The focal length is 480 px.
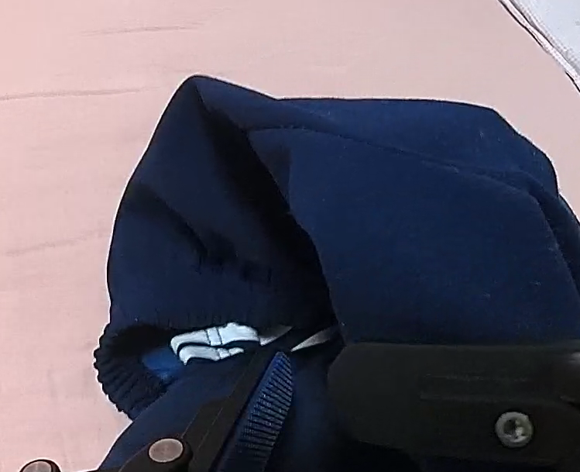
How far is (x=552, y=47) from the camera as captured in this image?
1.620 feet

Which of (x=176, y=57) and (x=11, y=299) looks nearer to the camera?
(x=11, y=299)

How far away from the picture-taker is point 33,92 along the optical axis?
0.26m

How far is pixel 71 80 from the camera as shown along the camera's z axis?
27.6 cm

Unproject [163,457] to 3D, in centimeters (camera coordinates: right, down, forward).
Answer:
(-2.6, 4.1, 8.0)

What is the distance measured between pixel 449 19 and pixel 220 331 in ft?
1.44

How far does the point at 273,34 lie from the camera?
0.35m

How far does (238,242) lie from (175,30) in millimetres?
241

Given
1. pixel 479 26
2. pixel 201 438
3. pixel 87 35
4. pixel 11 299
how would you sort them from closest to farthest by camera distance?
pixel 201 438
pixel 11 299
pixel 87 35
pixel 479 26

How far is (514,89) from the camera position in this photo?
0.41 m

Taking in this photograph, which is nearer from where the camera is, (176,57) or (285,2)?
(176,57)

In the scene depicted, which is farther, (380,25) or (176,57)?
(380,25)

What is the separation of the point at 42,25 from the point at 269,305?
11.45 inches

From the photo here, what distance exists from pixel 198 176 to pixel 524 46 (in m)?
0.49

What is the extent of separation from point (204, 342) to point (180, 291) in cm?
1.9

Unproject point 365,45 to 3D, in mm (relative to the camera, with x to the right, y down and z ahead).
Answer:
(59, -163, 377)

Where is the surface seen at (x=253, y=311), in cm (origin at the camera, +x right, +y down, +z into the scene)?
(-1.2, 2.4, 15.2)

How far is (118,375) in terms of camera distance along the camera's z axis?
178 millimetres

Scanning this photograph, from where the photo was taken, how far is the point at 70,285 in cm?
21.4

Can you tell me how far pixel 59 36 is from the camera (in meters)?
0.29

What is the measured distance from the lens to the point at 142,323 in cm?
16.7

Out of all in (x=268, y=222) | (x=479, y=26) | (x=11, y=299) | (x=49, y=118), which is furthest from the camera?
(x=479, y=26)

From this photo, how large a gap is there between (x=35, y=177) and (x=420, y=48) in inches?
13.37
